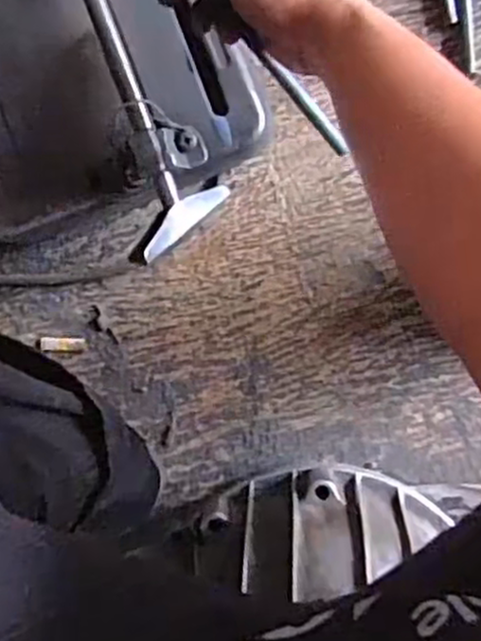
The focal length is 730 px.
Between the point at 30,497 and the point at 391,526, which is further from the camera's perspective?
the point at 391,526

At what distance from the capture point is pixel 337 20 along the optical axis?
1.225ft

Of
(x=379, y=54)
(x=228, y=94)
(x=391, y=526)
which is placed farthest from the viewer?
(x=391, y=526)

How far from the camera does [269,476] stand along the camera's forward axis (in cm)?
68.0

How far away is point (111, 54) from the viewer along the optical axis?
539 mm

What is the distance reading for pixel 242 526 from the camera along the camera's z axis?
64.0 centimetres

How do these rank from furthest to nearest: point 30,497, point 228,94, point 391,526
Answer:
point 391,526 → point 228,94 → point 30,497

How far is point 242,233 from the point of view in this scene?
2.153 ft

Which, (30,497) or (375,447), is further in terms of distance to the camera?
(375,447)

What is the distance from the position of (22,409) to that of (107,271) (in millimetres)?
185

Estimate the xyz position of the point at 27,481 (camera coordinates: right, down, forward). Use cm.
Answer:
(-13.9, 10.3, 50.0)

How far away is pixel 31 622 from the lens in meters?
0.346

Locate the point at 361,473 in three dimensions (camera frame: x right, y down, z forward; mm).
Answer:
(107, 133, 675)

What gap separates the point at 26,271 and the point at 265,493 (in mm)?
293

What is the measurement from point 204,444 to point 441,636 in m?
0.471

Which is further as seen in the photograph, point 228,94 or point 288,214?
point 288,214

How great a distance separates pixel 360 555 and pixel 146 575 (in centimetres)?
17.8

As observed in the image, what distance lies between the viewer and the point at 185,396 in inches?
27.08

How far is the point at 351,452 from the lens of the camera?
681mm

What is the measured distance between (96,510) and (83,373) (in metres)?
0.159

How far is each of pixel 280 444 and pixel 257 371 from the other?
69 mm

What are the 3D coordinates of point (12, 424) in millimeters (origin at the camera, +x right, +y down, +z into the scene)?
(-152, 68, 505)

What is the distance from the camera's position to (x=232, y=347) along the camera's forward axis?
67.6cm
